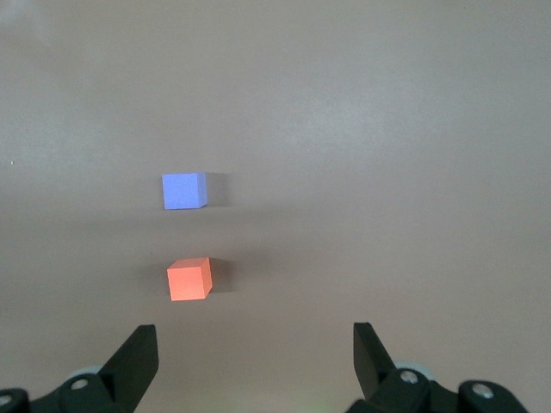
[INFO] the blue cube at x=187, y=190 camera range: 561 millimetres
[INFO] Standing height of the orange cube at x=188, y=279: 61 millimetres
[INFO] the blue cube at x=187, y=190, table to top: 65 millimetres
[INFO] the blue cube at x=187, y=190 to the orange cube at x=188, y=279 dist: 158 millimetres
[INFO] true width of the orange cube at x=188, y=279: 79 millimetres
